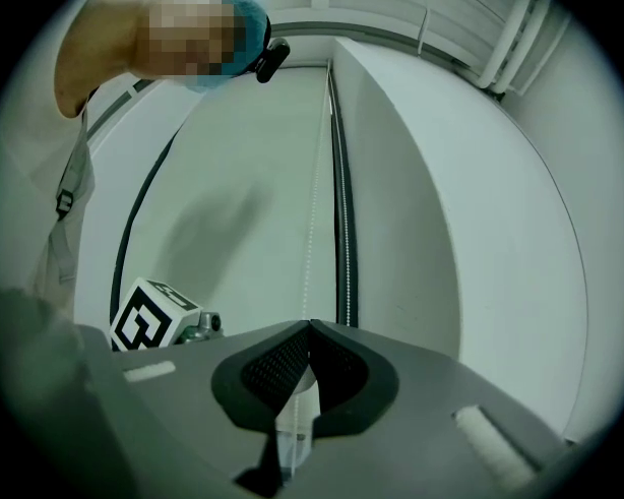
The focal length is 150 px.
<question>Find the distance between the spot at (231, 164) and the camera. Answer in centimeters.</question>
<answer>I'd say 38.2 cm.</answer>
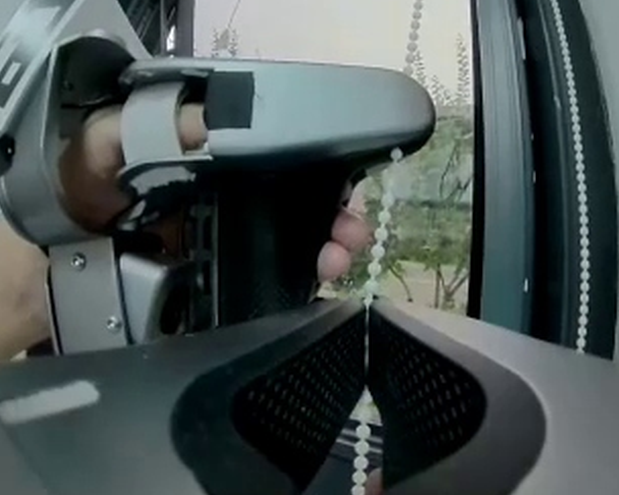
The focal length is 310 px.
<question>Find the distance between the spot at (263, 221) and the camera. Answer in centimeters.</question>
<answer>I'd say 12.5 cm.</answer>
